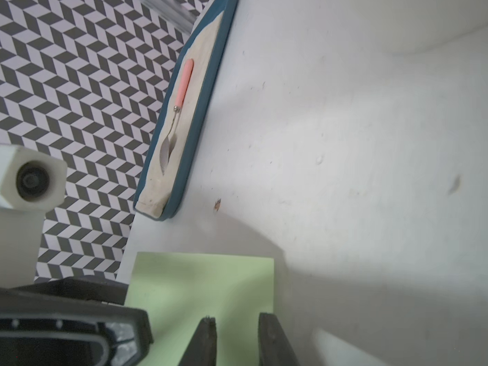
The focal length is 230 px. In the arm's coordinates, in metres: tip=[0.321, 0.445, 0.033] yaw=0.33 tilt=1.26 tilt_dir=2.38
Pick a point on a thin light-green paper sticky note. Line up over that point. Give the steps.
Thin light-green paper sticky note: at (197, 279)
Where the gripper would land: (267, 324)
Offset right in the picture ≈ -0.022 m
Offset up in the picture ≈ 0.018 m
Picture right, in the arm's axes = (cos(yaw), sin(yaw)) = (cos(0.33), sin(0.33)) = (0.946, 0.324)
Picture up, in the arm's axes = (-sin(yaw), cos(yaw)) = (-0.324, 0.946)
Move = offset right * picture right + offset up * picture up = -0.022 * (0.946, 0.324) + 0.018 * (-0.324, 0.946) = (-0.027, 0.010) m
Target = tip + move = (0.321, 0.445) + (-0.027, 0.010) = (0.294, 0.455) m
Distance to move = sqrt((-0.027)^2 + 0.010^2) = 0.029 m
Already lined up (within 0.02 m)? 0.029 >= 0.02, so no
